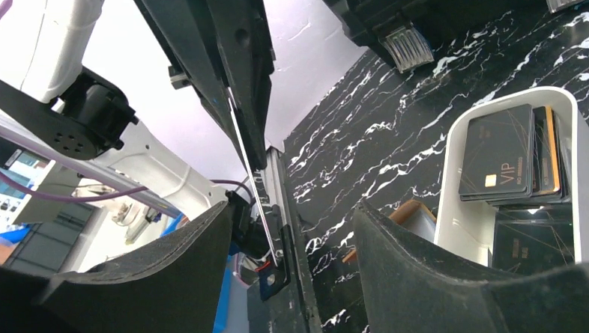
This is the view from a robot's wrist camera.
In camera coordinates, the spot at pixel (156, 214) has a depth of 1.416 meters.
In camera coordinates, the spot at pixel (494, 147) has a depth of 0.286 meters.
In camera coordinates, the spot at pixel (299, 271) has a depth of 0.523 meters.
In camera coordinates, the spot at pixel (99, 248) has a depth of 2.243 meters.
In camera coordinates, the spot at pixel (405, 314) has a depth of 0.079 meters.
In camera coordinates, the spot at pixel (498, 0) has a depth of 0.442 meters.
